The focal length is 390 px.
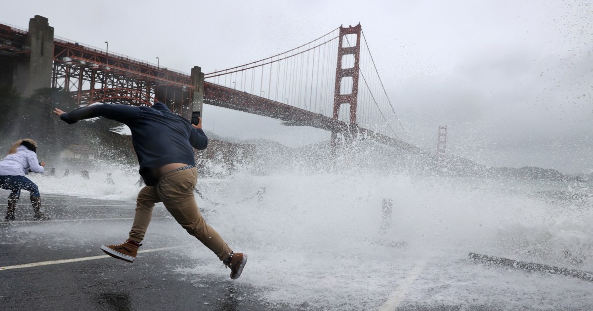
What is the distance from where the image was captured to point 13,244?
412 centimetres

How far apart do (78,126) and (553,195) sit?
28809 millimetres

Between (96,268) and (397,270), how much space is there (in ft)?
9.59

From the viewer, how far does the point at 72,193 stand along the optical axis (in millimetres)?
12984

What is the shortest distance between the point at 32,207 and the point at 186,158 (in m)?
6.38

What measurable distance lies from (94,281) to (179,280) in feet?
2.12

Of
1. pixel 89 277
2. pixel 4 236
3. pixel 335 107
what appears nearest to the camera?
pixel 89 277

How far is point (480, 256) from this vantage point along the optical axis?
15.9 ft

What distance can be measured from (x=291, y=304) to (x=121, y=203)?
8875 millimetres

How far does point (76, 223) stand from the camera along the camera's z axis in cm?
610

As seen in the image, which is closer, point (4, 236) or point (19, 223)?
point (4, 236)

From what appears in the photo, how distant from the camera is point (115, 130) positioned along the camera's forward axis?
30.9 meters

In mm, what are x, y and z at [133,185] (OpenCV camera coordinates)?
(-6453, 1172, 15312)

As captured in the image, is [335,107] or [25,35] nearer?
[25,35]

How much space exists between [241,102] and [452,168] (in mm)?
29040

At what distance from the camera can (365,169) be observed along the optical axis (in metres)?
9.07

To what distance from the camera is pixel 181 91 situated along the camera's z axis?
127 feet

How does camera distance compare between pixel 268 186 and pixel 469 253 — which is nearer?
pixel 469 253

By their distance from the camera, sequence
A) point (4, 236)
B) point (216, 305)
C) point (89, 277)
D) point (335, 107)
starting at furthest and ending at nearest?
point (335, 107)
point (4, 236)
point (89, 277)
point (216, 305)

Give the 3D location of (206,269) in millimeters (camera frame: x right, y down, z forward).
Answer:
(-862, 1092, 3725)

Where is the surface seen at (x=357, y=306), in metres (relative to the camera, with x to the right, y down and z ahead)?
(0.44, 1.09, 2.80)

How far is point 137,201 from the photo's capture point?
348 centimetres

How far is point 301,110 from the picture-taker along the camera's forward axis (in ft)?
119
